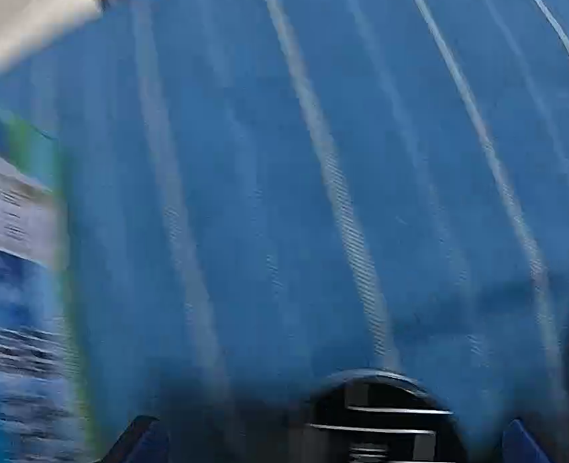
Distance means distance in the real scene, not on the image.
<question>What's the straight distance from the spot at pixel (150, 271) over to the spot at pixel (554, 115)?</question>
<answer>174 millimeters.</answer>
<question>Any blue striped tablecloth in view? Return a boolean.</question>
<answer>True</answer>
